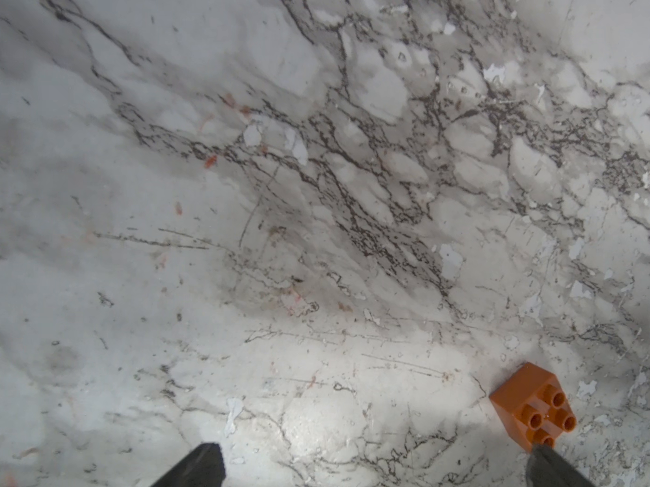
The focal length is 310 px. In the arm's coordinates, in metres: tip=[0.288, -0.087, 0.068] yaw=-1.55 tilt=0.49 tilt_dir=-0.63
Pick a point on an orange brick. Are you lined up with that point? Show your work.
Orange brick: pixel (530, 403)
Spot straight below the gripper: (332, 381)
Error right in the picture ≈ 0.101 m
Error up in the picture ≈ -0.016 m
Picture right, in the arm's axes = (cos(yaw), sin(yaw)) = (cos(-1.55), sin(-1.55)) = (0.021, -1.000)
Picture up, in the arm's axes = (-sin(yaw), cos(yaw)) = (1.000, 0.021)
Move = error right × picture right + error up × picture up = 0.101 × (0.021, -1.000) + (-0.016) × (1.000, 0.021) = (-0.014, -0.101) m
Goal = tip + move = (0.288, -0.087) + (-0.014, -0.101) = (0.274, -0.188) m
Length of the move = √((-0.014)² + (-0.101)²) = 0.102 m
Lined up (within 0.02 m)? 0.102 ≥ 0.02, so no
